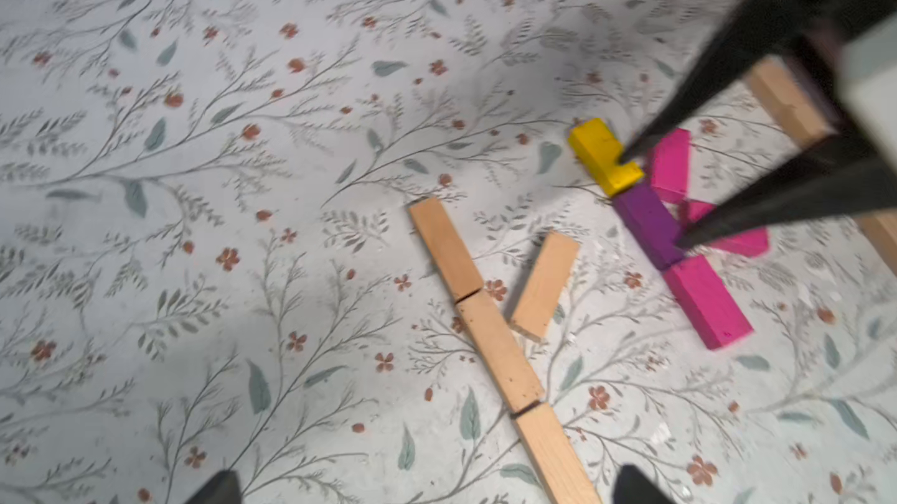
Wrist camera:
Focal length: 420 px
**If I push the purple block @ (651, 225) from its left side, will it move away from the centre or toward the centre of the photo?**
away from the centre

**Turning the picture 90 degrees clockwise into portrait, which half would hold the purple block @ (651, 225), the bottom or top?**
bottom

